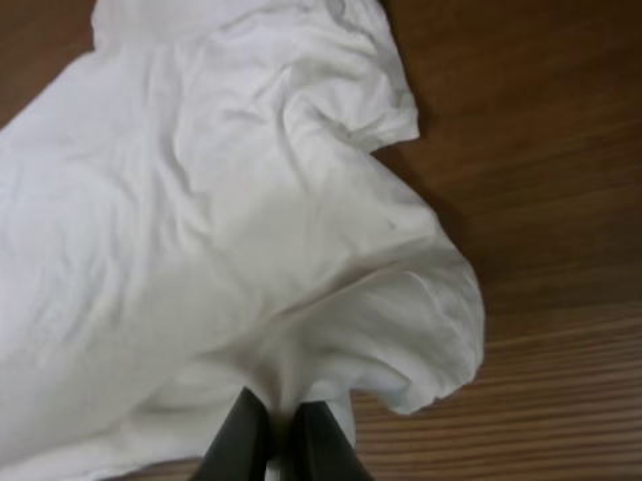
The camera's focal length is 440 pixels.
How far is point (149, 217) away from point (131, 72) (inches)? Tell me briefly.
5.4 in or so.
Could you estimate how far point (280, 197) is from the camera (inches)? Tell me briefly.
Somewhere near 14.0 in.
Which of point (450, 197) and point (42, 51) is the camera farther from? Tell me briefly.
I'd go with point (42, 51).
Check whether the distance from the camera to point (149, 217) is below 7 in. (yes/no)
no
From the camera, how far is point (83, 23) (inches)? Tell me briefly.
Estimated at 15.9 in.
